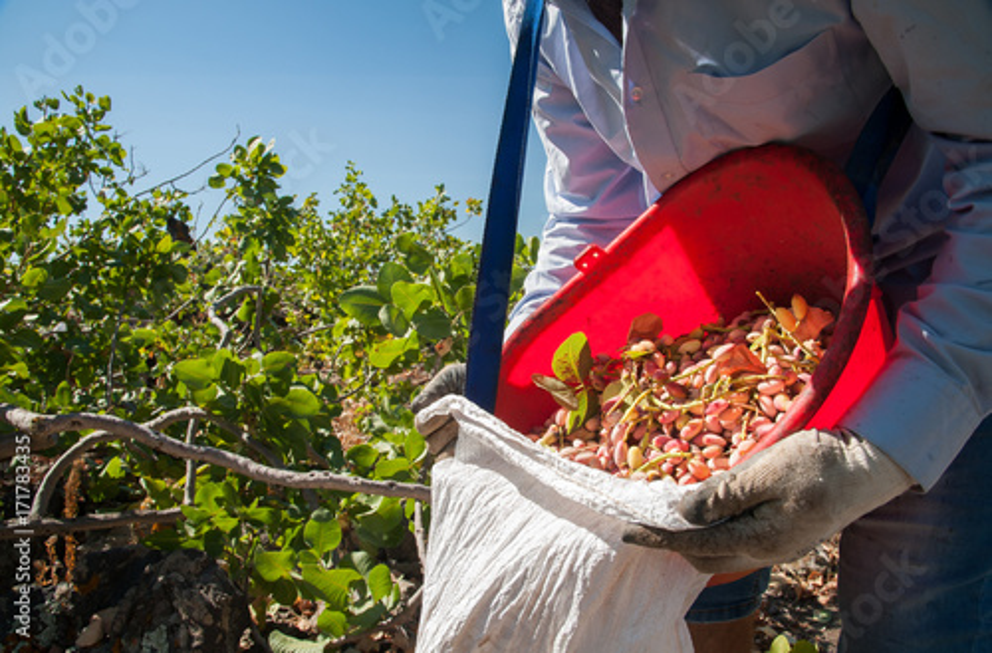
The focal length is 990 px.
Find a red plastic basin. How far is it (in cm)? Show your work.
Location: (723, 276)
Opposite edges: (508, 340), (869, 237)
Apparent size = √((869 - 508)² + (340 - 237)²) = 375 px
Actual size ≈ 39.0 cm
Distance = focal length × actual size / apparent size = 990 × 39.0 / 375 = 103.0 cm
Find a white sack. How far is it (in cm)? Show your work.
Location: (546, 552)
Opposite edges: (433, 499), (687, 630)
Apparent size = √((687 - 433)² + (630 - 499)²) = 286 px
Actual size ≈ 22.9 cm
Distance = focal length × actual size / apparent size = 990 × 22.9 / 286 = 79.3 cm
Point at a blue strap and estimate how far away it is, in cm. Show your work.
Location: (877, 147)
Opposite edges: (869, 225), (895, 88)
Apparent size = √((895 - 869)² + (225 - 88)²) = 139 px
Actual size ≈ 12.2 cm
Distance = focal length × actual size / apparent size = 990 × 12.2 / 139 = 86.9 cm
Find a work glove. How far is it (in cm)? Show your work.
Location: (780, 503)
Opposite edges: (623, 540), (891, 461)
Apparent size = √((891 - 623)² + (540 - 461)²) = 279 px
Actual size ≈ 20.6 cm
Distance = focal length × actual size / apparent size = 990 × 20.6 / 279 = 73.1 cm
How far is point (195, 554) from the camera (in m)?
1.38
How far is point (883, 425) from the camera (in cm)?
75.2
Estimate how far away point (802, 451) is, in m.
0.73
